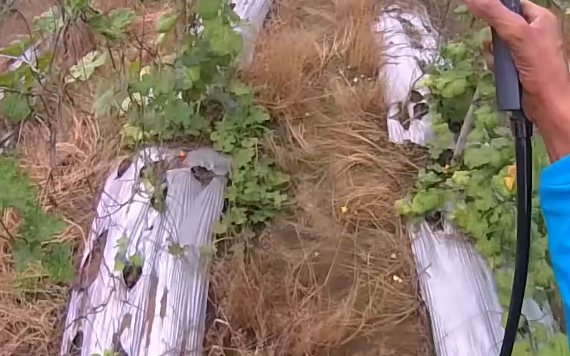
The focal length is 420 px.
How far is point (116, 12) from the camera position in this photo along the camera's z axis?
0.945m

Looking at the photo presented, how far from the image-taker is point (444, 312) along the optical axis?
152.7 centimetres

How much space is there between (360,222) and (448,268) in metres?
0.460

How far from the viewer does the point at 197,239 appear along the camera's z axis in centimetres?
165.9

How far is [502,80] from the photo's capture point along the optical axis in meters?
0.315

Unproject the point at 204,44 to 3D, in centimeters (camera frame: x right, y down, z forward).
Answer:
(-37.2, -58.2, 175.9)

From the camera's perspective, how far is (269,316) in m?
1.378

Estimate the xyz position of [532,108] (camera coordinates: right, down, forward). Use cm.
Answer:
(21.0, -6.5, 31.1)

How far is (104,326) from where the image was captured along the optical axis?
1.371 metres

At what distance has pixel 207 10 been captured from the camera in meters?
1.651

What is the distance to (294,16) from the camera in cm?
325.2

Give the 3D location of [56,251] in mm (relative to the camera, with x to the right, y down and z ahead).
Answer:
(-411, 117, 654)

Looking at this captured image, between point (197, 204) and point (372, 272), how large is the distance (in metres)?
0.812

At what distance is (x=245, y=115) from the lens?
7.384 ft
